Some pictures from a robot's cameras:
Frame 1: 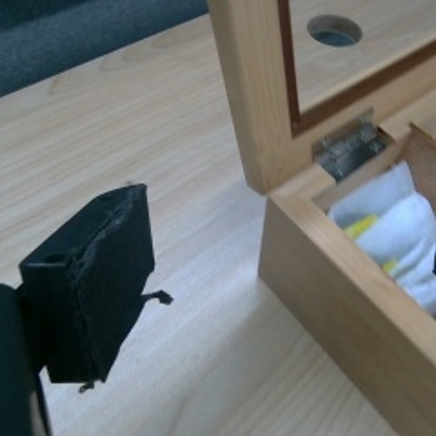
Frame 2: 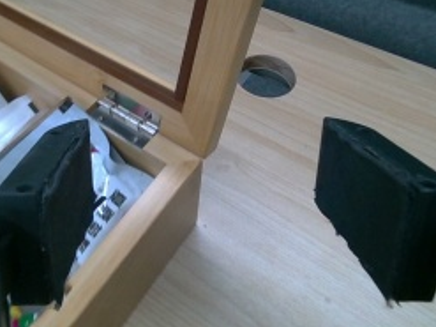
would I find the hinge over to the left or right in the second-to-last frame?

right

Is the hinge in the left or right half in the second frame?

left

